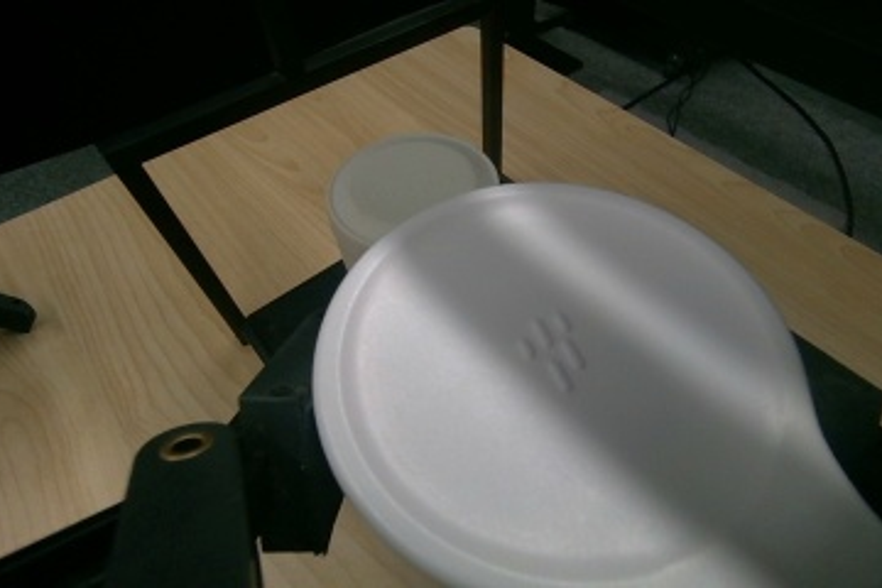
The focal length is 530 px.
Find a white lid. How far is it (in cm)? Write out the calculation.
Position in the image: (572, 439)
Edges: (314, 384), (804, 384)
Apparent size = 804 − 314 = 490 px
Real size ≈ 6.6 cm
Distance from the camera = focal length × real size / apparent size = 530 × 6.6 / 490 = 7.1 cm
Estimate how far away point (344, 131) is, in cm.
43.7
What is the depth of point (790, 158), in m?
1.38
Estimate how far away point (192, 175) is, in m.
0.41
